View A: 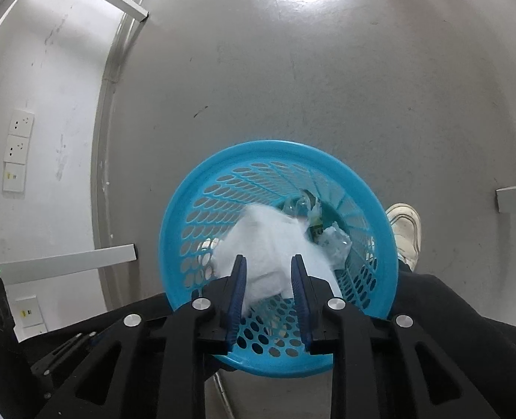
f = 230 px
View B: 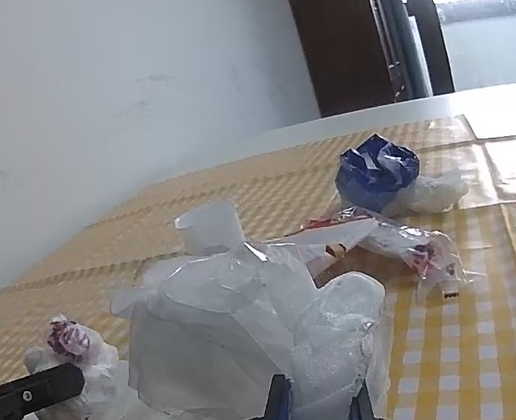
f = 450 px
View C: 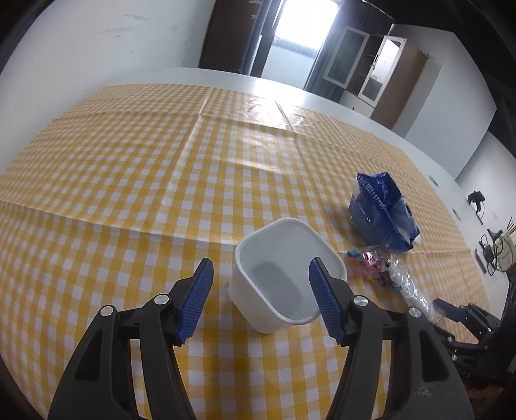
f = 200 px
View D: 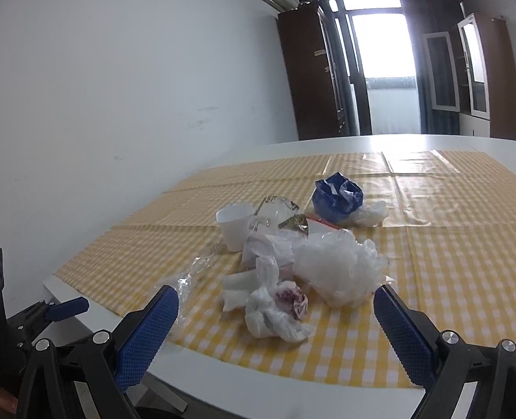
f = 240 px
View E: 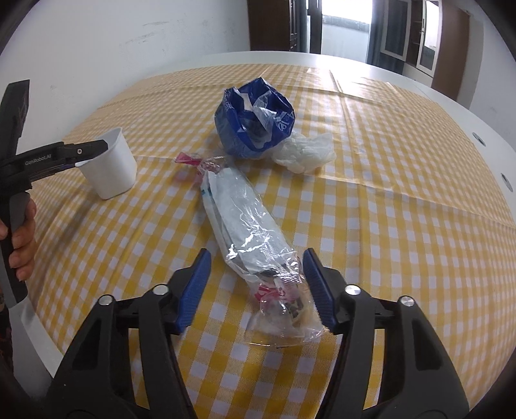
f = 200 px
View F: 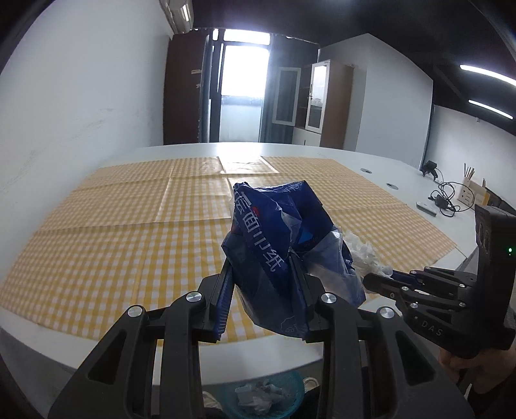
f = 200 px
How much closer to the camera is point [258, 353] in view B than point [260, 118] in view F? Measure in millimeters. 3229 millimeters
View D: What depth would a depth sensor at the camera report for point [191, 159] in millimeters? About 1091 millimeters
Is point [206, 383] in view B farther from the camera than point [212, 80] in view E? No
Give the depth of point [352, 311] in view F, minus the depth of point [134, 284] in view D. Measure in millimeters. -295 millimeters
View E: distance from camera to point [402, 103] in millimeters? About 336 millimeters
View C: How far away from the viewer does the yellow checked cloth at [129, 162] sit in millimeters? About 208 millimeters
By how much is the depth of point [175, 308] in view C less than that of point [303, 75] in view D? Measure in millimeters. 2090 millimeters
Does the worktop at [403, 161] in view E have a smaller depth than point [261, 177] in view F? Yes
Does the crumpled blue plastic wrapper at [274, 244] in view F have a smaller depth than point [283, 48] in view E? Yes
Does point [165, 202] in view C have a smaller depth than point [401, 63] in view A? Yes
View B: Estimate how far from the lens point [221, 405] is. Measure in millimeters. About 126 millimeters
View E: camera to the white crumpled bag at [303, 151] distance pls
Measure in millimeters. About 169 millimeters
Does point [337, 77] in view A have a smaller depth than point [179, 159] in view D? Yes
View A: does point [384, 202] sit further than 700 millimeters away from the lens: No
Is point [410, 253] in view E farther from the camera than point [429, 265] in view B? No
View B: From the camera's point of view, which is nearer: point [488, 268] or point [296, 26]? Point [488, 268]
